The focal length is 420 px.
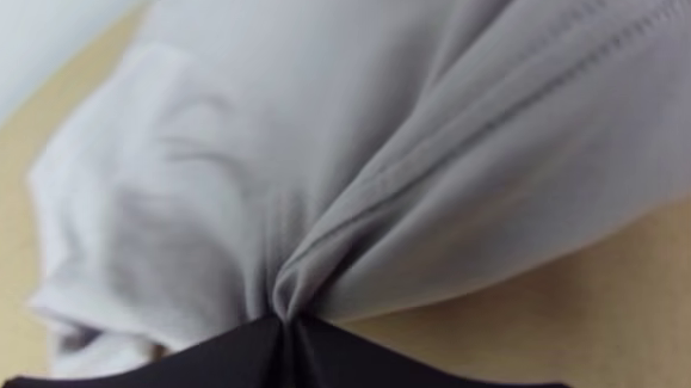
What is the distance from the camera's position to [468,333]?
0.123 metres

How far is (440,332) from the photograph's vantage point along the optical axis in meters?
0.124

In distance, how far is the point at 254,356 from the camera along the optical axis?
2.63 inches

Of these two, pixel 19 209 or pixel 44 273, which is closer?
pixel 44 273

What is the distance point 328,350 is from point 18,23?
33.3 cm

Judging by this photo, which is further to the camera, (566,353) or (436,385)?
(566,353)

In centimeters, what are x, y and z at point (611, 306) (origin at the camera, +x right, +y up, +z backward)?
(9.2, -3.6, -11.6)

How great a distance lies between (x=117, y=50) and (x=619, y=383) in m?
0.330

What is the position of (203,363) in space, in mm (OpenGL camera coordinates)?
(-22, -28, -60)

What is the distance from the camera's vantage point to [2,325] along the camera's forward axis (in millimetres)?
153

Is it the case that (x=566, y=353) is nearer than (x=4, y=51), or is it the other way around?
(x=566, y=353)

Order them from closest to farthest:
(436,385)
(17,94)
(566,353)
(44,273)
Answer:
(436,385), (566,353), (44,273), (17,94)

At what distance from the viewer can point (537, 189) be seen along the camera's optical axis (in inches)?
4.97

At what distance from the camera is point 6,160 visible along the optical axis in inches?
8.55

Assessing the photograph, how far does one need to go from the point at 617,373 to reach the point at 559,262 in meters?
0.045

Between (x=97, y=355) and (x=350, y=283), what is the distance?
102 millimetres

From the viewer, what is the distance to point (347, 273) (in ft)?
0.380

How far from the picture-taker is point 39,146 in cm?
21.4

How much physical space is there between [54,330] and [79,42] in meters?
0.251

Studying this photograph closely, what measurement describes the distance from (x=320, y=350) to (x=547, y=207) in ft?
0.312

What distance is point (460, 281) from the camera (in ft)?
0.418

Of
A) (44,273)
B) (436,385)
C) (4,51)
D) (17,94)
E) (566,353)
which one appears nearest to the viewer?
(436,385)

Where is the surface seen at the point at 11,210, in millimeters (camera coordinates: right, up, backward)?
(-203, -8, -192)
